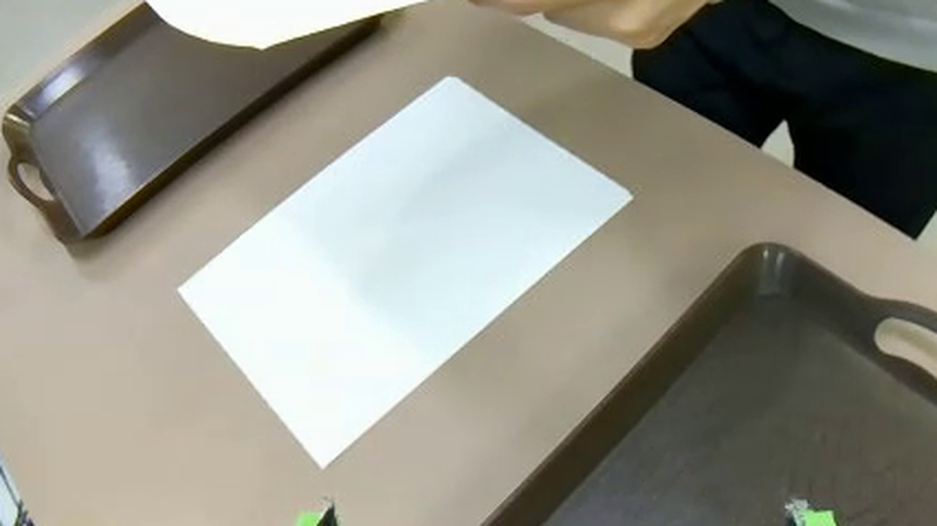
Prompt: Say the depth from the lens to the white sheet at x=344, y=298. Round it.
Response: about 57 centimetres

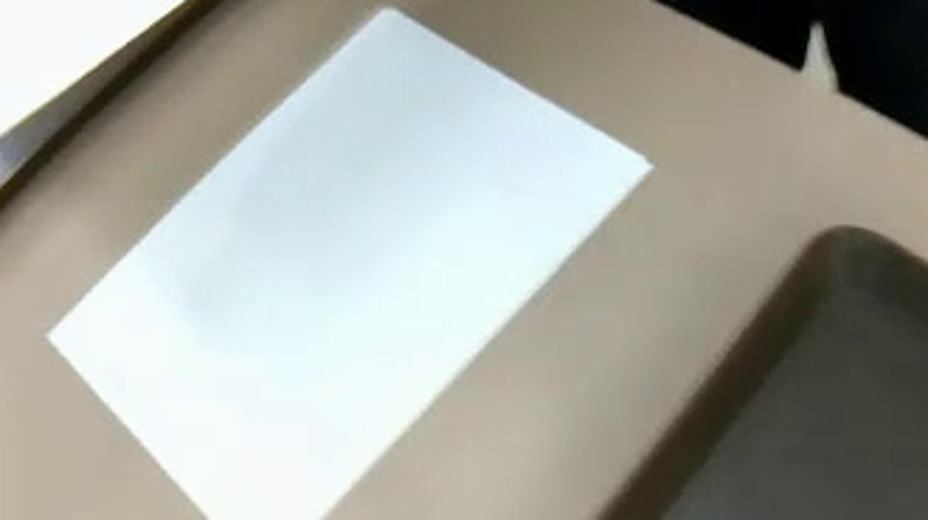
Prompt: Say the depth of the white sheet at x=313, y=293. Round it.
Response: about 55 centimetres

